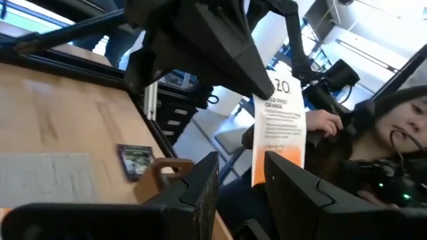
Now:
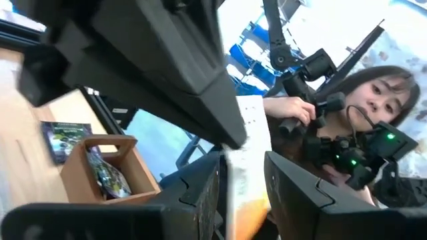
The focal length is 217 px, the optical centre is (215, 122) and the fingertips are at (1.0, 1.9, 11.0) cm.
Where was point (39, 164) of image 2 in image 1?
[117, 180]
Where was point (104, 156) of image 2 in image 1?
[167, 176]
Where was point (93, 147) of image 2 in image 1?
[160, 168]
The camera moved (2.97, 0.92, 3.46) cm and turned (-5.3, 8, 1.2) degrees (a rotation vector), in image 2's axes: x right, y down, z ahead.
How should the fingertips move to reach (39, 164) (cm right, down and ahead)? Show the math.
Same point in image 1: (117, 180)
Lens distortion: small
Corrected for the turn = (117, 180) rotated by (5.3, -8, -1.2) degrees = (82, 165)
Parallax in x = 82 − 39 = 43 px
Pixels from centre = 82 − 215 = -133 px
Depth = (focal length × move right − pixels from centre × move ahead) / parallax = (217 × 2.97 − (-133) × 3.46) / 43 = (644.49 − (-460.18)) / 43 = 1104.67 / 43 = 25.7 cm
Right of the camera ≈ -21.3 cm
Down from the camera ≈ 5.1 cm
Offset = (right, down, depth) − fingertips = (-21.3, 5.1, 25.7) − (1.0, 1.9, 11.0) = (-22.3, 3.2, 14.7) cm
Between the fingers? no
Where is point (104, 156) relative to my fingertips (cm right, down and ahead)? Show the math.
Same point in image 1: (167, 176)
Lens distortion: small
Corrected for the turn = (167, 176) rotated by (5.3, -8, -1.2) degrees = (136, 158)
Parallax in x = 136 − 104 = 32 px
Pixels from centre = 136 − 215 = -79 px
Depth = (focal length × move right − pixels from centre × move ahead) / parallax = (217 × 2.97 − (-79) × 3.46) / 32 = (644.49 − (-273.34)) / 32 = 917.83 / 32 = 28.7 cm
Right of the camera ≈ -14.8 cm
Down from the camera ≈ 4.6 cm
Offset = (right, down, depth) − fingertips = (-14.8, 4.6, 28.7) − (1.0, 1.9, 11.0) = (-15.8, 2.7, 17.7) cm
Between the fingers? no
